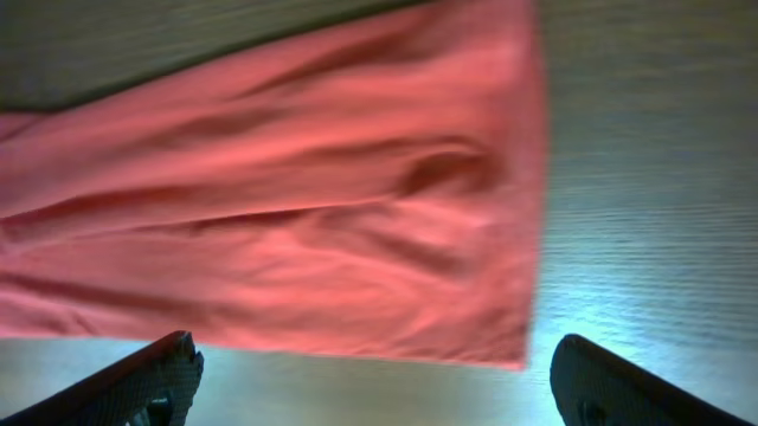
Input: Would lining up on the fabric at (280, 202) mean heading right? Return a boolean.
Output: false
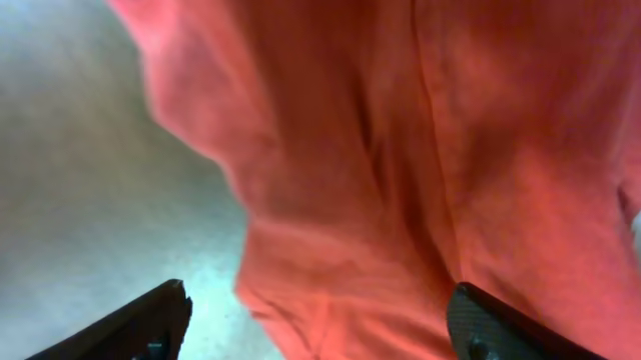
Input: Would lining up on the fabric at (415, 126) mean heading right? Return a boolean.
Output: true
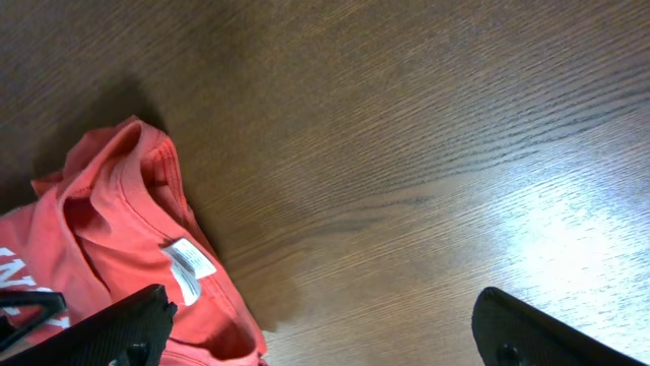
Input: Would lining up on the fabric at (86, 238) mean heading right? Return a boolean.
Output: false
